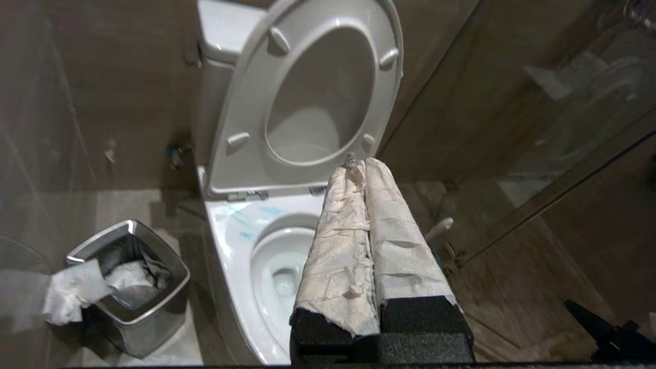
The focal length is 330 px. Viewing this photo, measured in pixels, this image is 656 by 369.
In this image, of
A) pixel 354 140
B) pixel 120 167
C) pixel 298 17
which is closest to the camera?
pixel 298 17

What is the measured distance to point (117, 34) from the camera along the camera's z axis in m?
0.731

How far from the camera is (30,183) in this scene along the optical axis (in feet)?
1.806

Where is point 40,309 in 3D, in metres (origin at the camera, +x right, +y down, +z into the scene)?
(-0.506, 0.208, 0.573)

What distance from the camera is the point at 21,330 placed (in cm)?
49.3

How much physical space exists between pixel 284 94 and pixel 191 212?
0.748 metres

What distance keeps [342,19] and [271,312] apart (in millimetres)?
650

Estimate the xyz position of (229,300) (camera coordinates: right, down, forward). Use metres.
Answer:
(-0.198, 0.215, 0.648)

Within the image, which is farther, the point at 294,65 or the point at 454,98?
the point at 454,98

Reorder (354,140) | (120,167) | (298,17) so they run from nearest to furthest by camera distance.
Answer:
(298,17)
(354,140)
(120,167)

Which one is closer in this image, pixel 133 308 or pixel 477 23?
pixel 133 308

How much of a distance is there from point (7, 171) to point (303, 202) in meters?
0.544

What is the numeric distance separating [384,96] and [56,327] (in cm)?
81.1

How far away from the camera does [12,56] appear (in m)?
0.496

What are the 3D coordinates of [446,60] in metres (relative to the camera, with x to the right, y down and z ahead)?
(0.365, -0.410, 1.043)

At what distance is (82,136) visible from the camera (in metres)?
0.918

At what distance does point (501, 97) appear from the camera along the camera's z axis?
1255 millimetres

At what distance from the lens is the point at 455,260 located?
1.007 m

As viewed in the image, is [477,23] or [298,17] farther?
[477,23]

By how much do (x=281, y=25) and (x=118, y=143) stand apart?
72.4 cm

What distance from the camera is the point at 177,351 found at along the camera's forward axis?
91.2cm

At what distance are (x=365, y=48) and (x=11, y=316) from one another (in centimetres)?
68.7

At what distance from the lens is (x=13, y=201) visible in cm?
48.1
